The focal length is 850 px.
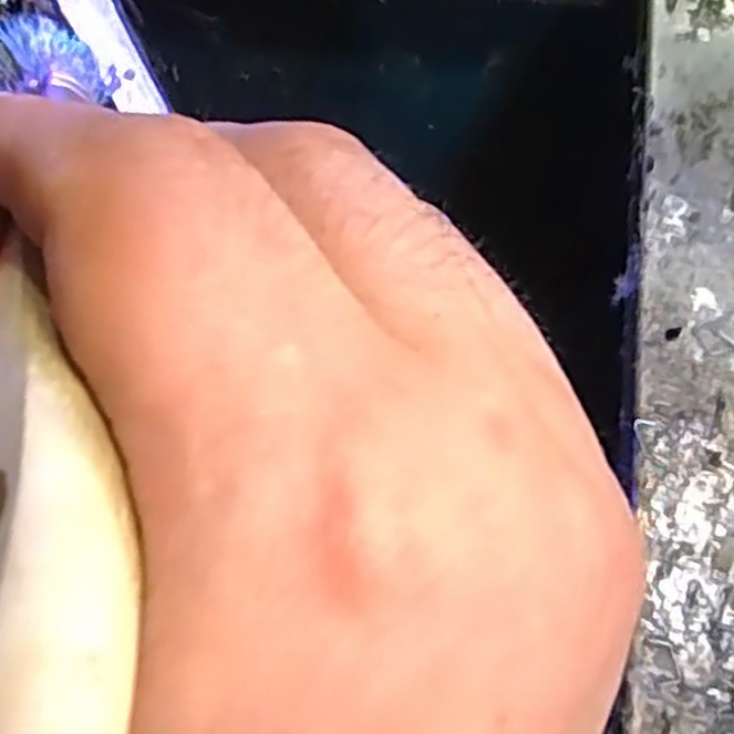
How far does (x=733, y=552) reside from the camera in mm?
275

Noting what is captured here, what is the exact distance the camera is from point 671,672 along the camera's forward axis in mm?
268

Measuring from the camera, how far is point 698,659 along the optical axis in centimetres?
26.8

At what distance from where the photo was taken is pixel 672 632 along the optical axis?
0.27 meters

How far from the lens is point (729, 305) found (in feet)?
0.96

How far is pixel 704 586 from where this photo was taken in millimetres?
273
